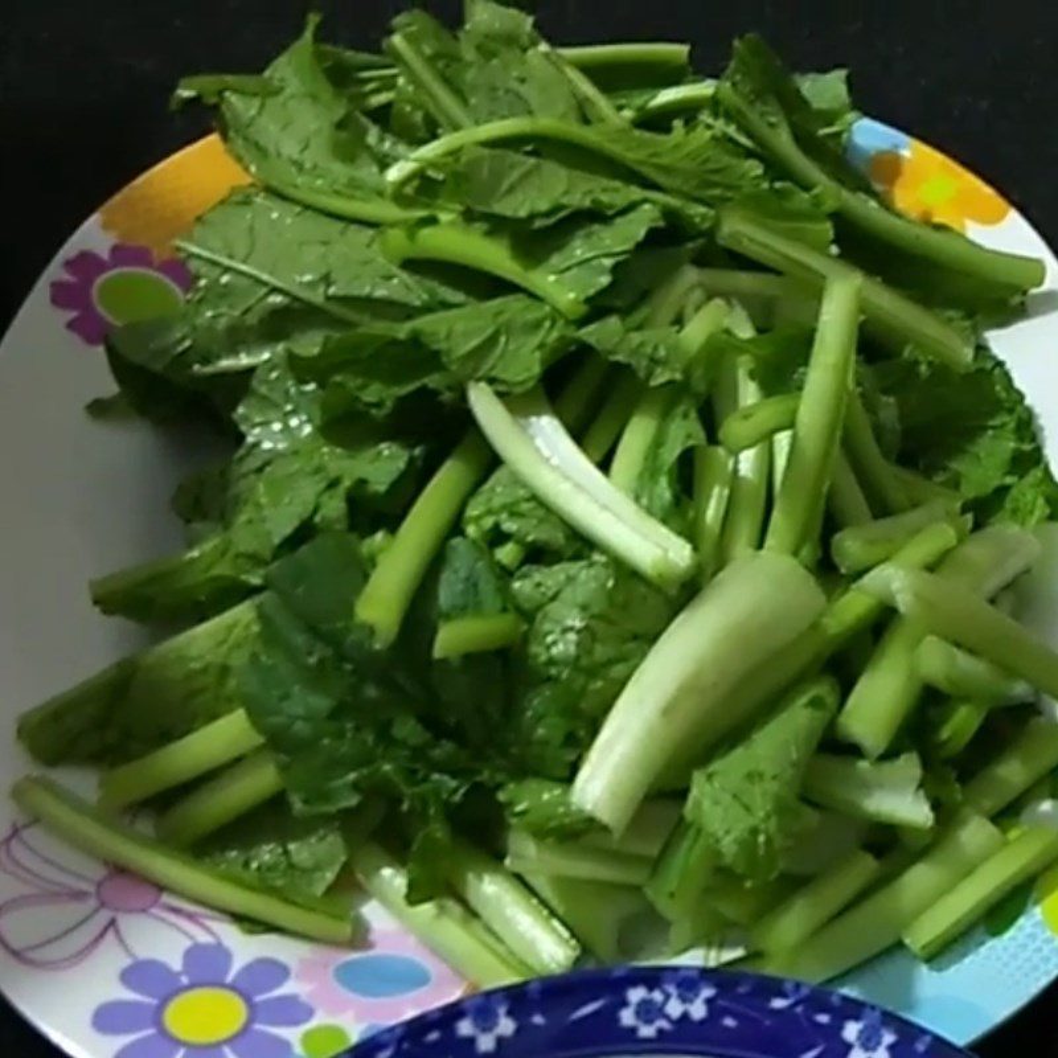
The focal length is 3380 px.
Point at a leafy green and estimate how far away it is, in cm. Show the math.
Position in the image: (761, 784)
Endpoints: (721, 864), (824, 679)
Size in the image = sqrt((824 - 721)^2 + (864 - 679)^2) = 212 px
True size: about 4.7 cm
Depth = focal length * true size / size in the image = 3380 * 4.7 / 212 = 74.9 cm
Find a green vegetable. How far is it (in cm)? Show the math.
Position in the image: (175, 866)
Endpoints: (11, 792), (349, 940)
Size in the image = sqrt((349 - 11)^2 + (940 - 792)^2) = 369 px
True size: about 8.5 cm
Depth = focal length * true size / size in the image = 3380 * 8.5 / 369 = 77.9 cm
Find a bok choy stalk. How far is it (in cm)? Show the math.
Position in the image: (694, 681)
Endpoints: (583, 808), (795, 562)
Size in the image = sqrt((795 - 583)^2 + (808 - 562)^2) = 325 px
True size: about 7.3 cm
Depth = focal length * true size / size in the image = 3380 * 7.3 / 325 = 75.9 cm
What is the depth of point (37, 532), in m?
0.836
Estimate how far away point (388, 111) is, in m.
0.893
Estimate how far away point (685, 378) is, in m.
0.796
